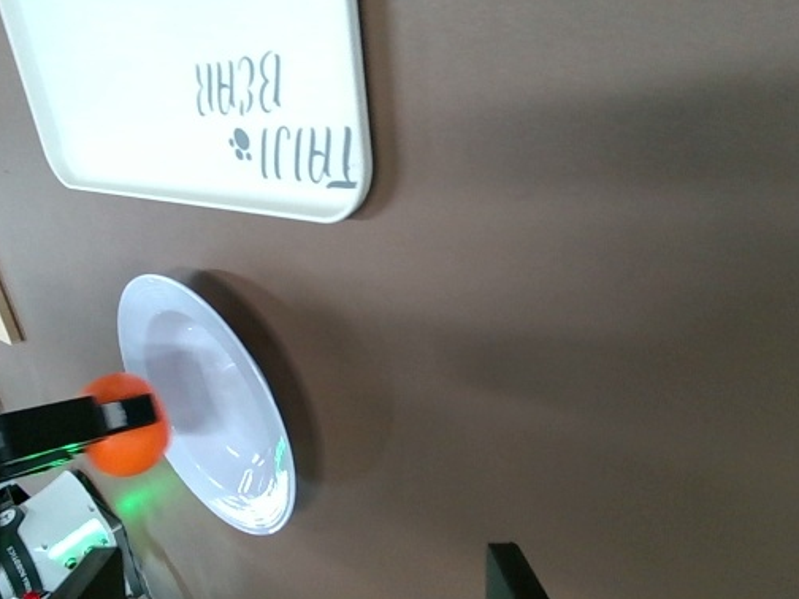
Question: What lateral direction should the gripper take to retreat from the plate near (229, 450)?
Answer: Right.

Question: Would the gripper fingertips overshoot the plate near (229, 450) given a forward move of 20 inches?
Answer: Yes.

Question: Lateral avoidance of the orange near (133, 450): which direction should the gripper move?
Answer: Right.

